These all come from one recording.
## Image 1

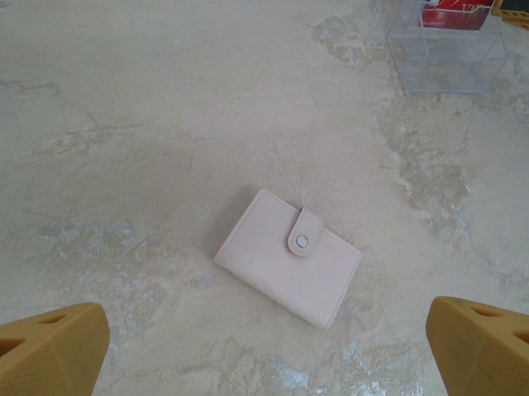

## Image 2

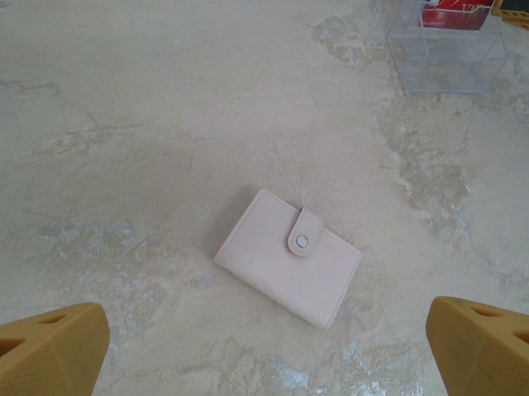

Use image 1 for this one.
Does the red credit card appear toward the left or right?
Right.

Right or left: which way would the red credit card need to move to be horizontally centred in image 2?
Left.

